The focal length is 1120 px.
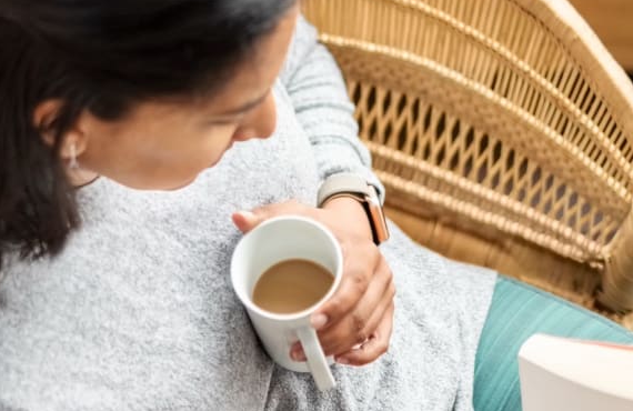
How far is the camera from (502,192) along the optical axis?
51.3 inches

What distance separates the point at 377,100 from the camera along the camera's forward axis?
1318 mm

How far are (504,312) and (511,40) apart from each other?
0.95 feet

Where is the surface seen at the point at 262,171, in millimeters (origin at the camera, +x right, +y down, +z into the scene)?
(-49, -31, 1020)

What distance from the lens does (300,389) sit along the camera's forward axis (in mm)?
1009

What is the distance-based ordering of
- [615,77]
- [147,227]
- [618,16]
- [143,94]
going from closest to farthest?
1. [143,94]
2. [147,227]
3. [615,77]
4. [618,16]

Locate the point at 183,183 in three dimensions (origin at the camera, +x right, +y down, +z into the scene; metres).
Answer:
(-0.10, -0.02, 0.83)

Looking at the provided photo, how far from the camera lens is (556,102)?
3.90 feet

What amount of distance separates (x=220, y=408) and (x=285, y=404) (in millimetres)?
115

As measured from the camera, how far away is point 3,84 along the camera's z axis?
27.6 inches

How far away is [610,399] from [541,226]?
19.1 inches

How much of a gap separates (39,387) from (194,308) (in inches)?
6.2

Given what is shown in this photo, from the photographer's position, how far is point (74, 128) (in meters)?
0.72

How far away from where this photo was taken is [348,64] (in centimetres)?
130

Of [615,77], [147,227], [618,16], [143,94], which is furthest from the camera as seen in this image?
[618,16]

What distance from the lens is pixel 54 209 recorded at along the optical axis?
30.9 inches

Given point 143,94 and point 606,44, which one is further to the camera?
point 606,44

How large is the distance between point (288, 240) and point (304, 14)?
0.38 metres

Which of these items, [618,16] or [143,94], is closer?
[143,94]

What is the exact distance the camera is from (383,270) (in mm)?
1019

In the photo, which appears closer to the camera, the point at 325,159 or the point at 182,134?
the point at 182,134

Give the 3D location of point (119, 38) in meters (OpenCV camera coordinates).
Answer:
(-0.12, -0.10, 0.65)

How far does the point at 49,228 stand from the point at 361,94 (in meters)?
0.63
